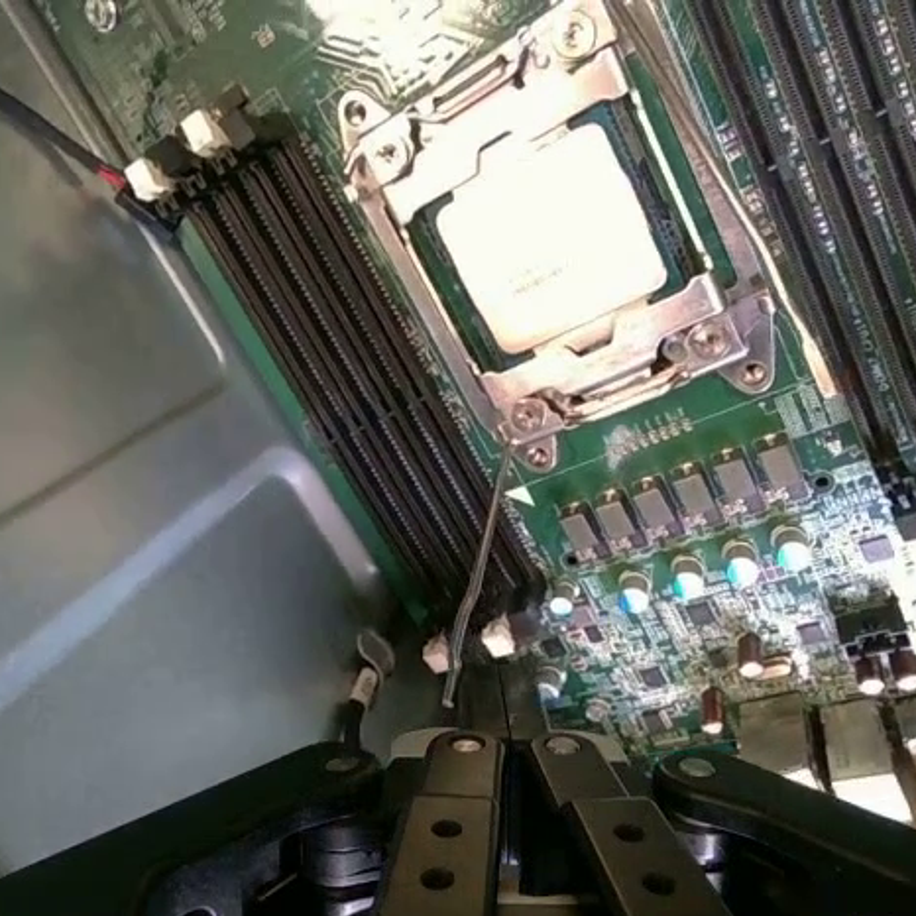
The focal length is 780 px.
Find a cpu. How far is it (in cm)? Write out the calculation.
Position in the image: (553, 240)
Opposite edges: (464, 283), (636, 200)
Apparent size = √((636 - 464)² + (283 - 200)²) = 191 px
Physical size ≈ 4.2 cm
Distance from the camera = focal length · physical size / apparent size = 780 · 4.2 / 191 = 17.2 cm
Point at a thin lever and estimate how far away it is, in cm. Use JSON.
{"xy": [478, 572], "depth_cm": 21.3}
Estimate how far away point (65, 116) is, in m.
0.193
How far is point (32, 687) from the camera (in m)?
0.139
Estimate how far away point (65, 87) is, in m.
0.195
